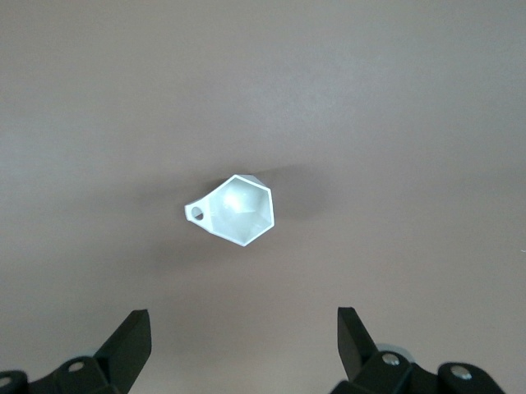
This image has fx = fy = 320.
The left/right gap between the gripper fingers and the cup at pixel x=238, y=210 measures 2.5 centimeters left.
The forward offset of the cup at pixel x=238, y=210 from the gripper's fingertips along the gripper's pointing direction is 31.2 centimeters.
